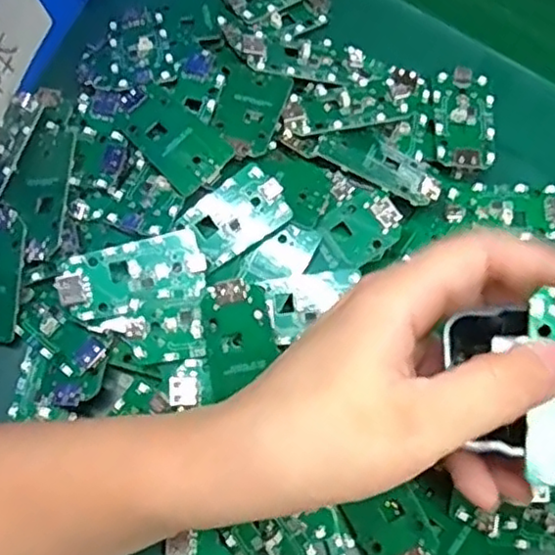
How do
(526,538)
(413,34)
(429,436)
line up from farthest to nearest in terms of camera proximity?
(413,34)
(526,538)
(429,436)

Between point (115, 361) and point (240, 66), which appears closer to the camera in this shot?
point (115, 361)

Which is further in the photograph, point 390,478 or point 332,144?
point 332,144

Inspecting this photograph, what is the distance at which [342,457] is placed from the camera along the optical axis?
0.598 ft

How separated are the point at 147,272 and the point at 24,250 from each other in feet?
0.22

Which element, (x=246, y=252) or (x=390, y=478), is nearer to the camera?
(x=390, y=478)

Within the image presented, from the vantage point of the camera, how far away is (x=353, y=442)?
0.597 ft

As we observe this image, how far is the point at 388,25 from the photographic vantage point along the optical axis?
378mm

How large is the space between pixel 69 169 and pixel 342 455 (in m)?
0.20

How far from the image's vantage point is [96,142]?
32.1 cm

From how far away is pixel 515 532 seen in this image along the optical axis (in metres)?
0.29

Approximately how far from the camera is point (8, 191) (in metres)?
0.32

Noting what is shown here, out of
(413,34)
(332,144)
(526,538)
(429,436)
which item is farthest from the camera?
(413,34)

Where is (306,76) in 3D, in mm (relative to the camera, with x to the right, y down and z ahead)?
(15, -104, 350)

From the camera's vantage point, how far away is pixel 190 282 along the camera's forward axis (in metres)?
0.29

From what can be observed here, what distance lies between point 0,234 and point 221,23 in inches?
6.40

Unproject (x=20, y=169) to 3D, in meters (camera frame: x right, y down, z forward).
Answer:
(-0.126, -0.052, 0.322)

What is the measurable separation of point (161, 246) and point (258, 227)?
0.04 metres

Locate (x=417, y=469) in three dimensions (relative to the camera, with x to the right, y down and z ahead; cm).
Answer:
(4.0, 5.5, 18.6)

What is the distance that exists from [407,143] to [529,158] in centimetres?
6.4

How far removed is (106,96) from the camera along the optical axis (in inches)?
12.97

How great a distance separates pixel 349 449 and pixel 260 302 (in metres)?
0.11

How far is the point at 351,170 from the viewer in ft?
1.06
